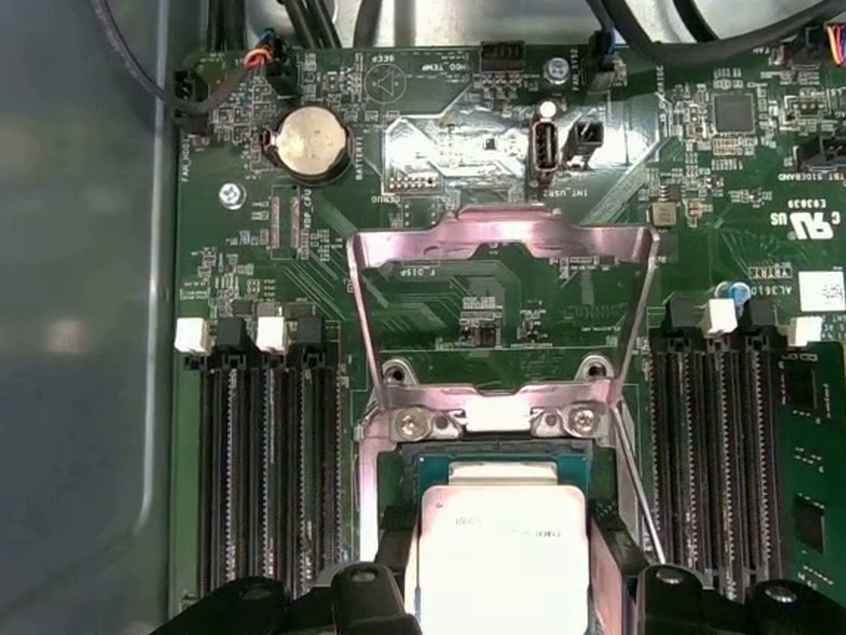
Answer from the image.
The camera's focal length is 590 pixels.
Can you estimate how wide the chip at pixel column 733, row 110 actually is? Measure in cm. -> Something like 1.2 centimeters.
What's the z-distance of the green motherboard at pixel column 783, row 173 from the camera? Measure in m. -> Looks like 0.170 meters.
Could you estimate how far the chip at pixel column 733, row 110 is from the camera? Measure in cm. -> It's roughly 17.1 centimeters from the lens.
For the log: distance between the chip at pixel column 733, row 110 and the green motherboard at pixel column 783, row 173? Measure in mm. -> I get 24 millimeters.
